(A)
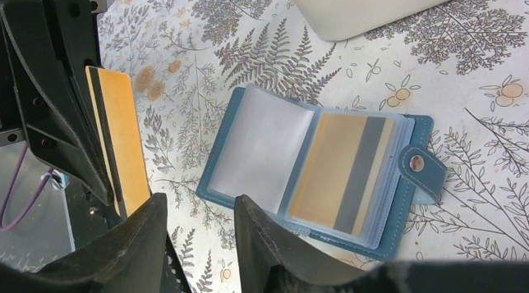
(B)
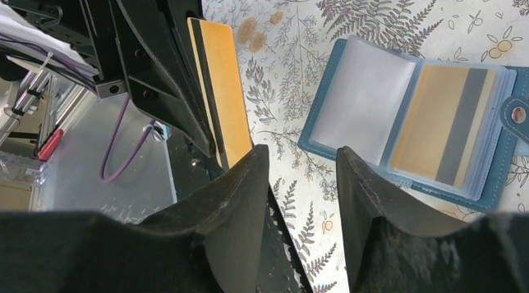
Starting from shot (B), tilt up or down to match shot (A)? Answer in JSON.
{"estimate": "up"}

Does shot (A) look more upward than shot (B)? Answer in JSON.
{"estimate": "yes"}

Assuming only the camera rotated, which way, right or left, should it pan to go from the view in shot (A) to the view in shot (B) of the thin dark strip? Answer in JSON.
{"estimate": "left"}

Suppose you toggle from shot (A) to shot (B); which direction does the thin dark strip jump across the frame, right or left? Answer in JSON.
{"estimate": "right"}

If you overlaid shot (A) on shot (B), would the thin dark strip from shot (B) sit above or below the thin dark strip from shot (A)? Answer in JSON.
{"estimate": "above"}

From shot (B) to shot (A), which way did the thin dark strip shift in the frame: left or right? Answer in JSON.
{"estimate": "left"}

